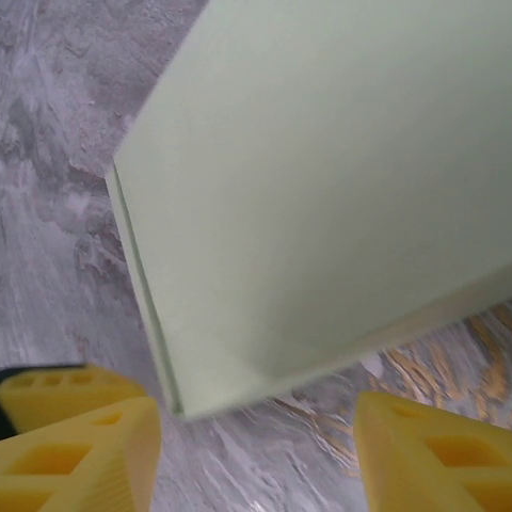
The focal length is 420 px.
how far left-right is the box @ (356,182) relative to the hand
In inches, please. Digits only. Use signs: + is right. 0.8
Ignoring left-right and up-down, how far ahead of the fingers along the approach axis is the box @ (356,182)? In inches, please. Digits only. 0.5
In the camera on the hand, the box @ (356,182) is how much up or down from the gripper center line? In inches, please. Digits only. Use signs: + is up. 2.0
